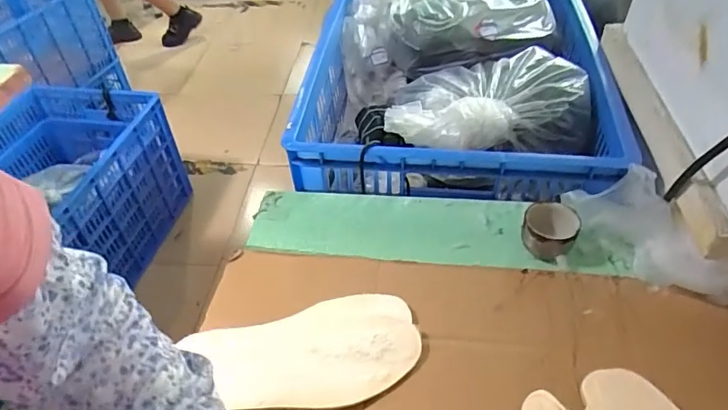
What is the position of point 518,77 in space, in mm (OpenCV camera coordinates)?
(239, -197, 777)

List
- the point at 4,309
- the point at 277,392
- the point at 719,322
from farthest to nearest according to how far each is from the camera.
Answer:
the point at 719,322 > the point at 277,392 > the point at 4,309

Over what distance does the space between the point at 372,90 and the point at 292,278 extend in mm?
522

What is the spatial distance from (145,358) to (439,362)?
11.48 inches

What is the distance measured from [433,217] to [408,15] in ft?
1.468

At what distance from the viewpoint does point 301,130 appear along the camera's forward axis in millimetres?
719

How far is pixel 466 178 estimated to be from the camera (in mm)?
751

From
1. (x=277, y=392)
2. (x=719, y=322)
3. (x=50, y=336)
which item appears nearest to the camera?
(x=50, y=336)

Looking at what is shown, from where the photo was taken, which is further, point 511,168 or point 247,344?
point 511,168

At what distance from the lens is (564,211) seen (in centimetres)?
59.9

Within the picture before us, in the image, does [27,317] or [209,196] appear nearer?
[27,317]

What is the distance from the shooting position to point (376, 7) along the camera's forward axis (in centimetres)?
99.5

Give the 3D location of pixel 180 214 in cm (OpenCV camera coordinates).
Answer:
(-61.5, 3.1, 167.6)

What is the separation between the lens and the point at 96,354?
32.1cm

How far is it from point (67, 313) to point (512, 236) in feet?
1.619

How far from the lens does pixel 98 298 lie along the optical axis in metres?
0.325

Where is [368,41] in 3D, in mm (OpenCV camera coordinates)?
(9, -318, 972)

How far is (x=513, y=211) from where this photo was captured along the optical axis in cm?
66.6

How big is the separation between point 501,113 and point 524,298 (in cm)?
27.3

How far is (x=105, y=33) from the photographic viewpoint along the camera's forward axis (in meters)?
1.746

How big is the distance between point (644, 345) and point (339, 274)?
334mm

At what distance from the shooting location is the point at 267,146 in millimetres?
1776

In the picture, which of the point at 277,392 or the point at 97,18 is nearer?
the point at 277,392
